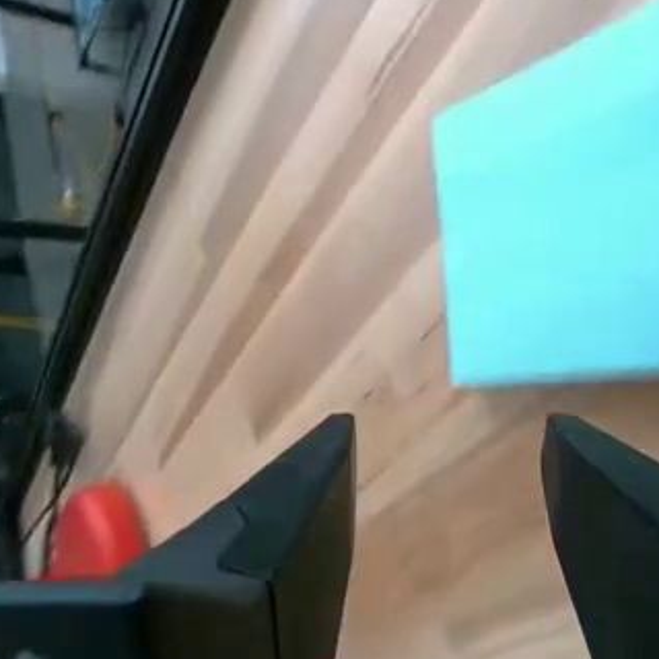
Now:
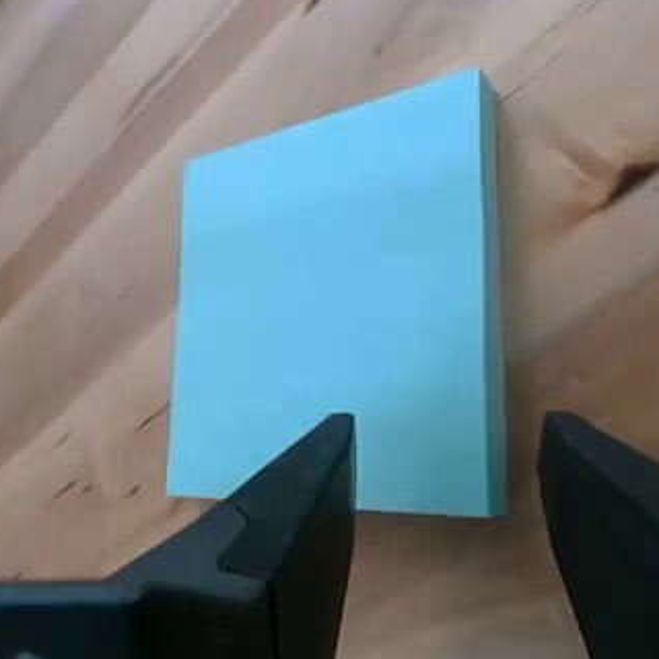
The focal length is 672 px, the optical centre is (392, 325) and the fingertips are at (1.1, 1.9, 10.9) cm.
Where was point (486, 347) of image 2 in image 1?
out of view
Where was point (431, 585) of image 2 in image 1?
out of view
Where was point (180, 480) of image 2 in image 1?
[460, 374]
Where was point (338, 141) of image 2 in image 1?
[566, 73]
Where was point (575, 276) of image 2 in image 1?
out of view
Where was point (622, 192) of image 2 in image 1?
out of view
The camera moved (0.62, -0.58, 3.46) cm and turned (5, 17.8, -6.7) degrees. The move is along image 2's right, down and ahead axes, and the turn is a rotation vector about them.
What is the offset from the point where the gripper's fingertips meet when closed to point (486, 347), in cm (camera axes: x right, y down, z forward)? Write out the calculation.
In image 1: out of view, so can't triangulate
Depth ≈ 11.1 cm
Right of the camera = (x - centre x) · depth / focal length = (486 - 392) · 11.1 / 672 = 1.6 cm
Down from the camera = (y - centre y) · depth / focal length = (347 - 325) · 11.1 / 672 = 0.4 cm
From the fingertips = (right, down, depth) - fingertips = (1.6, 0.4, 11.1) - (1.1, 1.9, 10.9) = (0.5, -1.5, 0.2) cm
Between the fingers? maybe
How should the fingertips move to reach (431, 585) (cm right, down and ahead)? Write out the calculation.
In image 1: out of view, so can't triangulate
Depth ≈ 11.7 cm
Right of the camera = (x - centre x) · depth / focal length = (431 - 392) · 11.7 / 672 = 0.7 cm
Down from the camera = (y - centre y) · depth / focal length = (585 - 325) · 11.7 / 672 = 4.5 cm
From the fingertips = (right, down, depth) - fingertips = (0.7, 4.5, 11.7) - (1.1, 1.9, 10.9) = (-0.4, 2.6, 0.8) cm
Between the fingers? no
